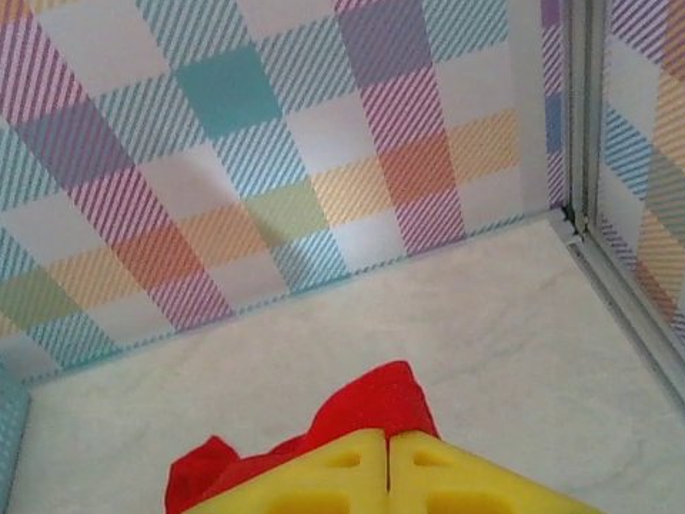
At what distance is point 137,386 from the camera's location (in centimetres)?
75.6

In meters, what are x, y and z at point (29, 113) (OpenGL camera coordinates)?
(-0.315, 0.145, -0.580)

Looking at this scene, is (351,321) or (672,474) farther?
(351,321)

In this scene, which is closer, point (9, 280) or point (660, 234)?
point (660, 234)

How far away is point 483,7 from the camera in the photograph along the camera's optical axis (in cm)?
57.5

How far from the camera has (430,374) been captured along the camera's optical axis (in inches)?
25.16

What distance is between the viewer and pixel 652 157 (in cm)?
56.9

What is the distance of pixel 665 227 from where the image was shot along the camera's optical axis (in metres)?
0.592

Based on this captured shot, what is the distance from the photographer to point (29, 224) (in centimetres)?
66.7

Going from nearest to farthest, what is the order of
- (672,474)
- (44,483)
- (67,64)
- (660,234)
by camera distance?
(672,474)
(67,64)
(660,234)
(44,483)

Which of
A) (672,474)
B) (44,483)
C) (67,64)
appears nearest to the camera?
(672,474)

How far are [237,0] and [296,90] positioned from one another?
108mm

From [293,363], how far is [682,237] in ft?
1.532

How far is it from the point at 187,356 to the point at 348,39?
0.457m

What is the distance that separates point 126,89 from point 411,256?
422mm

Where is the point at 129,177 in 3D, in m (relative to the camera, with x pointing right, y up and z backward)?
(-0.240, 0.090, -0.647)

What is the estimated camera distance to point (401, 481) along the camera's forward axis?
73 millimetres

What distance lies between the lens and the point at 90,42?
0.542 m

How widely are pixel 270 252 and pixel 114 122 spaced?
0.817 feet

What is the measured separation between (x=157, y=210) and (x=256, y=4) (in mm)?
271

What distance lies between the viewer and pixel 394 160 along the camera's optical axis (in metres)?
0.688

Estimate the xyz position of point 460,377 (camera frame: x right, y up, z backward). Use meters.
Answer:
(0.133, -0.135, -0.625)
